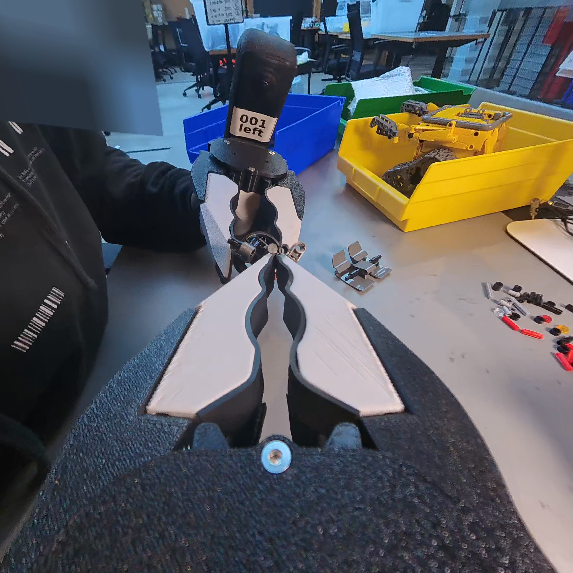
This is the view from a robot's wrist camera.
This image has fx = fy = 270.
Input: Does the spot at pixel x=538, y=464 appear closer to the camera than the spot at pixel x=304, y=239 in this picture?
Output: yes
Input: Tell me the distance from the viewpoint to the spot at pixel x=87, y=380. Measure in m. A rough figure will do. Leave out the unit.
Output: 0.24
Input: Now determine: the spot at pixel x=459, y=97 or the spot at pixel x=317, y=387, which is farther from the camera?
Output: spot at pixel x=459, y=97
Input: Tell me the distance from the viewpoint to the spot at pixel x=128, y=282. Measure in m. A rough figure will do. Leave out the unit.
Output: 0.33
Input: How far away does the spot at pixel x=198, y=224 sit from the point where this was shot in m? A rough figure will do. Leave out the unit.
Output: 0.35
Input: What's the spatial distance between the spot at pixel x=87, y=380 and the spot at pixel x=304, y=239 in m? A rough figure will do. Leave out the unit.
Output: 0.30
